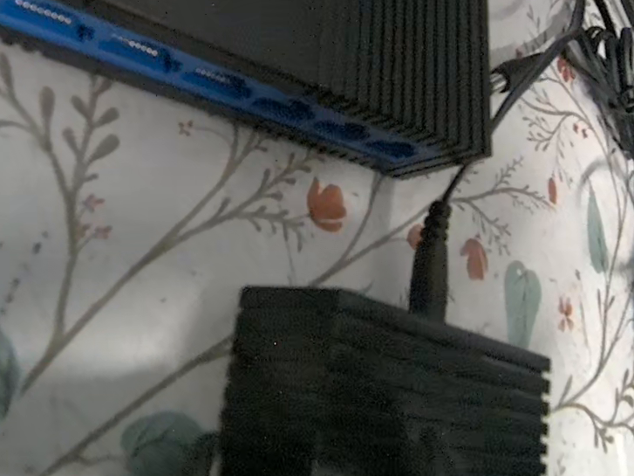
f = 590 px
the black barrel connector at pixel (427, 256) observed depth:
136 millimetres
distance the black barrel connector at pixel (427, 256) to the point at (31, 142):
84 millimetres
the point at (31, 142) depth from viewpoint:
93 millimetres
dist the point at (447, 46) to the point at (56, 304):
89 millimetres
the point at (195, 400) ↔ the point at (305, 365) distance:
24 millimetres
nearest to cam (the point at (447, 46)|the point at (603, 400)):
the point at (447, 46)
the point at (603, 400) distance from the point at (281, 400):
150 millimetres
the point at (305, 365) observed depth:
99 millimetres
